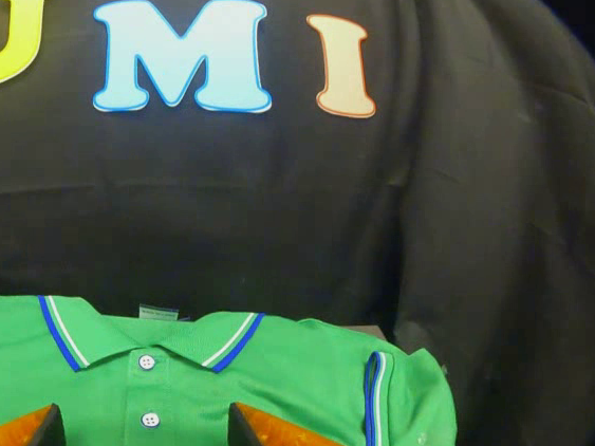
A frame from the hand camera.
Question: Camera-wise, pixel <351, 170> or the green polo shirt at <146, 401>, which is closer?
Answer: the green polo shirt at <146, 401>

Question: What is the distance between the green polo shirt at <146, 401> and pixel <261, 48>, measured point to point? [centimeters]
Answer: about 71.3 cm

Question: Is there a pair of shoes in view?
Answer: No, there are no shoes.

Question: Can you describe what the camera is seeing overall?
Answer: A green collared shirt with blue and white trim is laid out in front of a black cloth backdrop. Colourful decorative letters are fixed to the cloth above it, and two orange gripper fingertips show at the bottom edge.

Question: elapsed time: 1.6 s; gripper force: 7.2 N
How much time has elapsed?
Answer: 1.6 s

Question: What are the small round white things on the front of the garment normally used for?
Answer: Fastening the shirt closed

